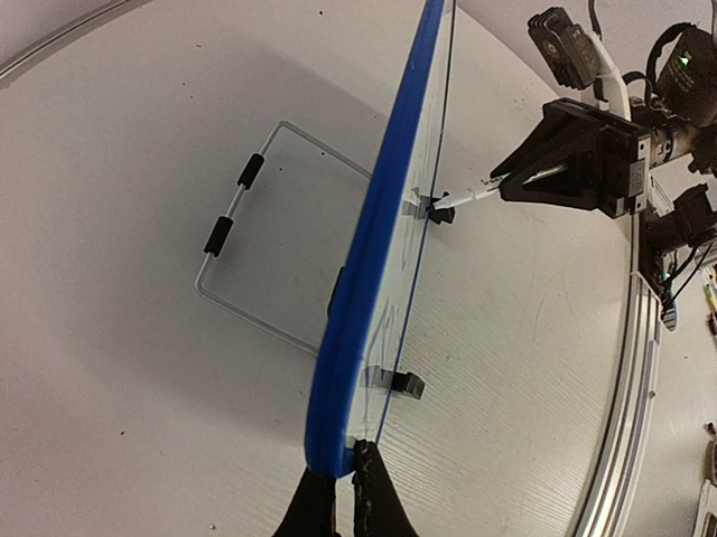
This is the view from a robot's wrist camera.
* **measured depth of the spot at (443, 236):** 0.34 m
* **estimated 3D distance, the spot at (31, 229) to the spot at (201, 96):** 0.18 m
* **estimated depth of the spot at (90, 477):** 0.17 m
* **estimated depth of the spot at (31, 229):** 0.21 m
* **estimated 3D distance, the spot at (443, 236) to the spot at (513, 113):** 0.27 m
